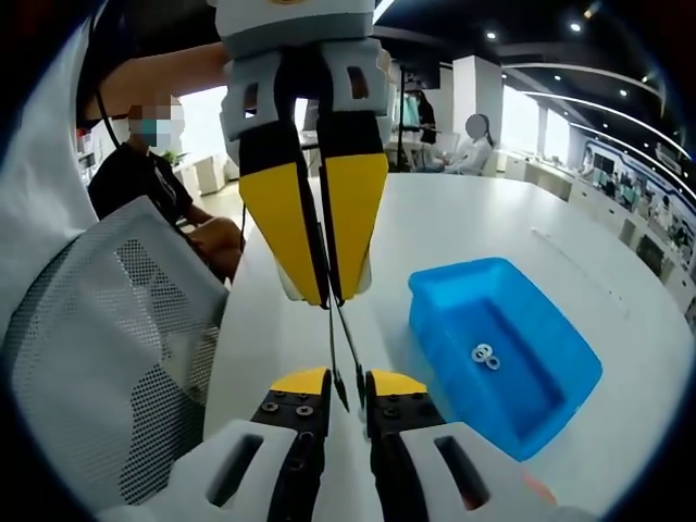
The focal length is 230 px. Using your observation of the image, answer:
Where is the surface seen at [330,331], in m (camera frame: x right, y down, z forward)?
(-0.019, 0.058, 0.201)

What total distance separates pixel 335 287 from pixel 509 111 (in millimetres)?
5090

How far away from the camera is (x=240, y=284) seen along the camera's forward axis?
26.5 cm

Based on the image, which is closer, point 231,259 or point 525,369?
point 525,369

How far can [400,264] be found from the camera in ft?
0.96

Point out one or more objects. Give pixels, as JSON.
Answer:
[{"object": "tweezers", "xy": [332, 339]}]

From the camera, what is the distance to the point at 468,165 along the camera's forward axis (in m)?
1.77

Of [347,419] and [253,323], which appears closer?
[347,419]

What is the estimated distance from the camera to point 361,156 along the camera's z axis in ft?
0.22

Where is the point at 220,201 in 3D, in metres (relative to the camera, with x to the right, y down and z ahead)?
(-1.897, -0.934, 2.864)

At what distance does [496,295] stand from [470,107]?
14.023ft

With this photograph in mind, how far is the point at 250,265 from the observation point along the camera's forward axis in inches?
11.75

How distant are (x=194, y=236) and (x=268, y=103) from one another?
78.5 centimetres

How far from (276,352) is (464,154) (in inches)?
92.62

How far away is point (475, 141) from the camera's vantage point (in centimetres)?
172.8

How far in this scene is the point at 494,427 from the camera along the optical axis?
8.9 cm

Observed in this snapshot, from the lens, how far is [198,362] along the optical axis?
6.93 inches
